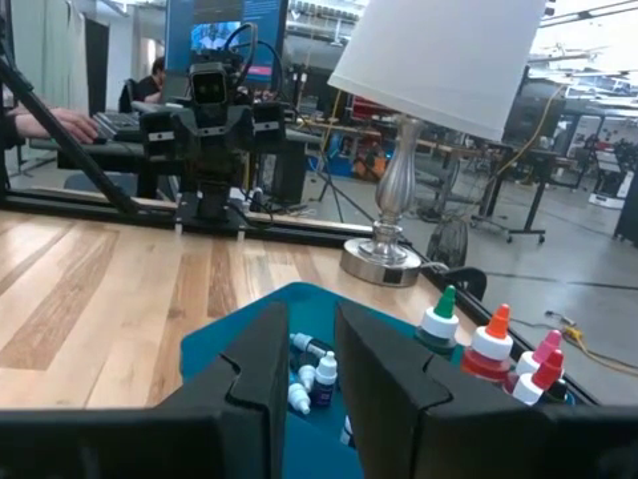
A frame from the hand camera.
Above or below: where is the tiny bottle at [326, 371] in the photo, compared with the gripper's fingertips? below
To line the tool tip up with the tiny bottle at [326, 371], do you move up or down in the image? down
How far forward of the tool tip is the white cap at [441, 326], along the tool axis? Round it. ~20 cm
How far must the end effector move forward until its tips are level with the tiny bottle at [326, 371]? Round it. ~20 cm
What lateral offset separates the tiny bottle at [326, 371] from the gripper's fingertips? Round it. 4 cm to the right
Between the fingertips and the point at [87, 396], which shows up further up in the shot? the fingertips
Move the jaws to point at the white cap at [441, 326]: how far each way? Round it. 13 cm to the right and 13 cm down
